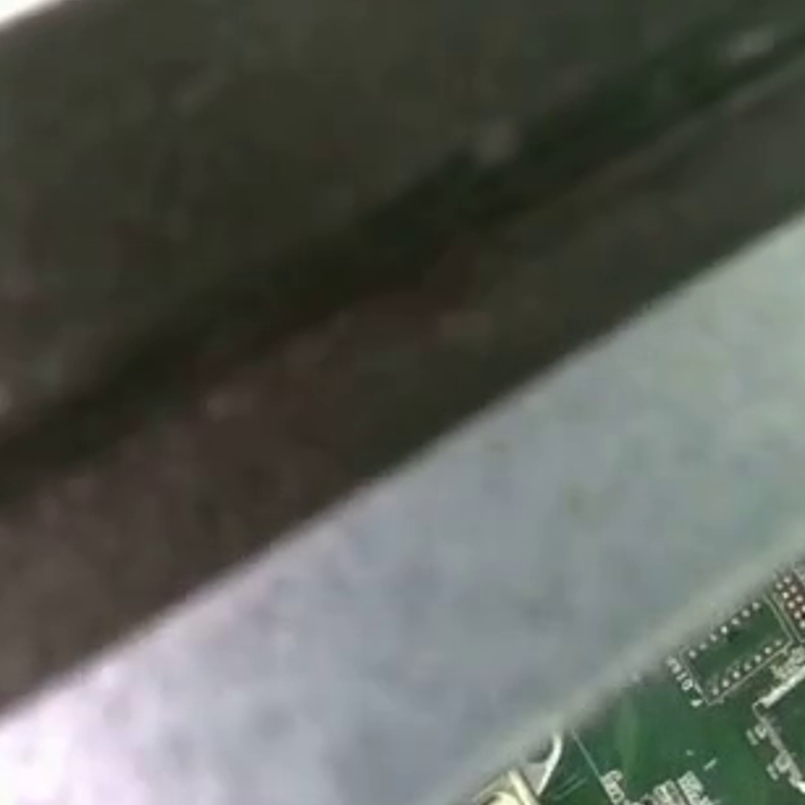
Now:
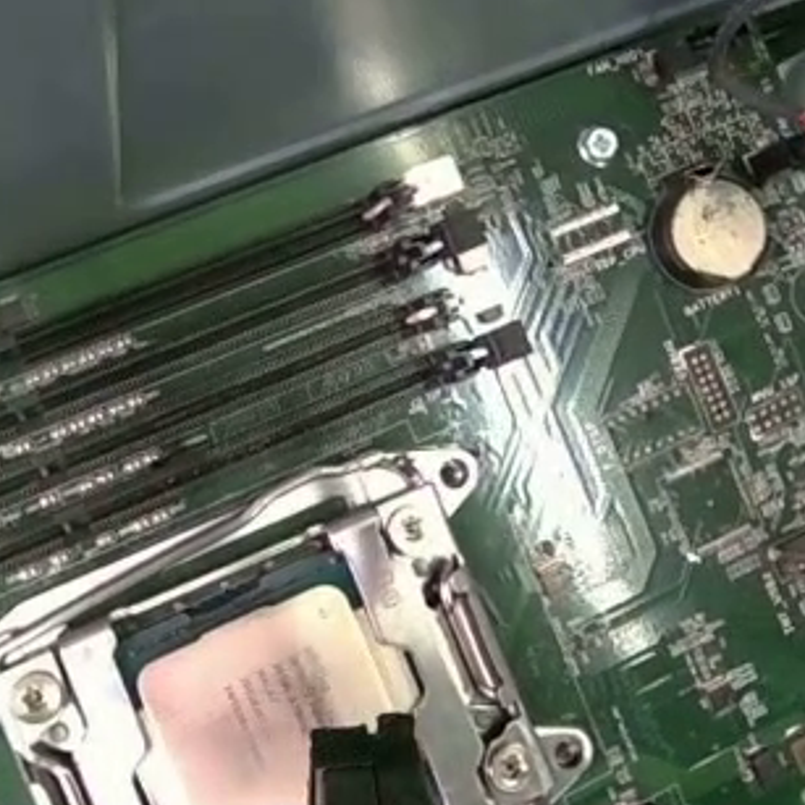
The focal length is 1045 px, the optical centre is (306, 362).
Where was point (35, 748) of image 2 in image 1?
out of view
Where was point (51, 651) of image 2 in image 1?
out of view
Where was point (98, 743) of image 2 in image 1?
out of view
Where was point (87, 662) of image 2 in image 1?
out of view
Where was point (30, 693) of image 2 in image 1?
out of view
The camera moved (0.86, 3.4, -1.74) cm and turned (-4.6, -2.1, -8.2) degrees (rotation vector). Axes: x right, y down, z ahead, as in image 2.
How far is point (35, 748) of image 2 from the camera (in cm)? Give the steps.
Same point in image 1: out of view, so can't triangulate
Depth by eye ≈ 17.2 cm
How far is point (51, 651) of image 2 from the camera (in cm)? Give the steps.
Same point in image 1: out of view, so can't triangulate
Depth by eye ≈ 17.4 cm
